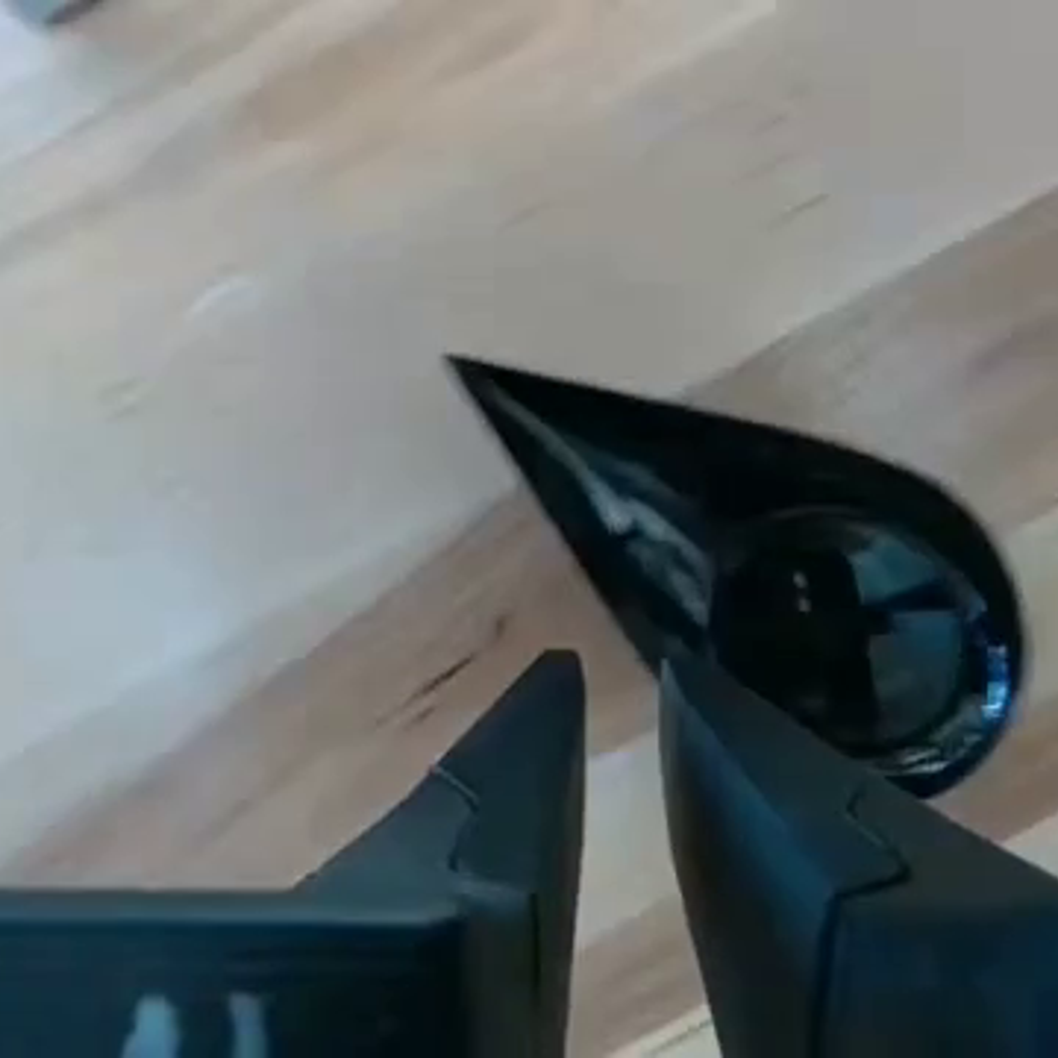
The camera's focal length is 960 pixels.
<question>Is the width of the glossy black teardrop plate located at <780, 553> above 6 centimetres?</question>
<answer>No</answer>
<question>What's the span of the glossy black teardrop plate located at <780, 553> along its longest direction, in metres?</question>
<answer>0.087 metres</answer>
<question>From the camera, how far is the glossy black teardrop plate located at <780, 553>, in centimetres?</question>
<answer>13.0 centimetres</answer>
